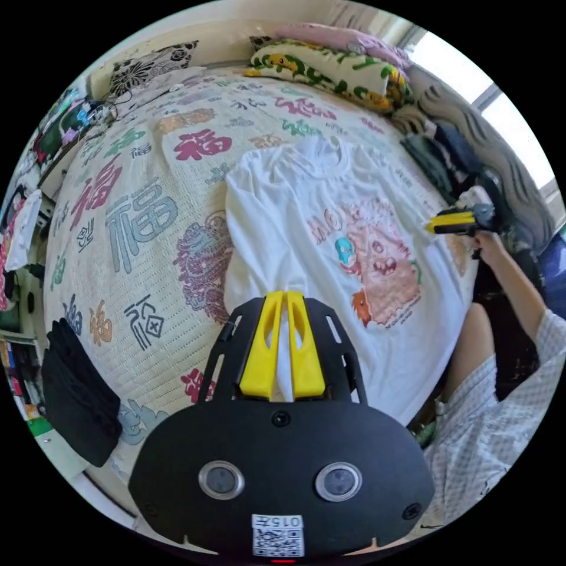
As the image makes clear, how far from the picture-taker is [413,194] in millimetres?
378

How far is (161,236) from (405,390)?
1.839 ft

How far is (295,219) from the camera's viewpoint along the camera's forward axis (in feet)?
0.863

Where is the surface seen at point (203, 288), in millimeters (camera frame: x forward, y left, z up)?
(224, 118, 2)

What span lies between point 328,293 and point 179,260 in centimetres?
24.0

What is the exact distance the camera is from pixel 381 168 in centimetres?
36.4

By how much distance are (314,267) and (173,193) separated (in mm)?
296

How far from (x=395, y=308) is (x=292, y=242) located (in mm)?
234

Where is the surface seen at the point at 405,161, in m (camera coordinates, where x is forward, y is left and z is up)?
(0.436, -0.486, 0.515)

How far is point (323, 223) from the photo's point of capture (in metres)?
0.280

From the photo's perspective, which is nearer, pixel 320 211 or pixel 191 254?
pixel 191 254

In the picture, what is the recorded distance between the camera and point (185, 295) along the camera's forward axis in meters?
0.217

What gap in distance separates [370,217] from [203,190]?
1.106ft

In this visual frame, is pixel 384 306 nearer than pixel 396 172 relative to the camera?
Yes

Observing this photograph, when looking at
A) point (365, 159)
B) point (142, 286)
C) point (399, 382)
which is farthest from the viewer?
point (365, 159)

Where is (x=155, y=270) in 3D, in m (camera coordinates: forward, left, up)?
(0.213, 0.203, 0.029)

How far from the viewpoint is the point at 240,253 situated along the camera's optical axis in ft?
0.741

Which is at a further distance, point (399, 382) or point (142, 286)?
point (399, 382)

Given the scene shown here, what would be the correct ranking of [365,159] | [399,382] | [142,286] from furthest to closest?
[365,159], [399,382], [142,286]

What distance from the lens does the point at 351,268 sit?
0.902 feet

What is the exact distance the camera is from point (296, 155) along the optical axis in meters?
0.295

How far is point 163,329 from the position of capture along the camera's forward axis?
20.1cm

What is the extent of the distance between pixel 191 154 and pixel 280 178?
22.2cm
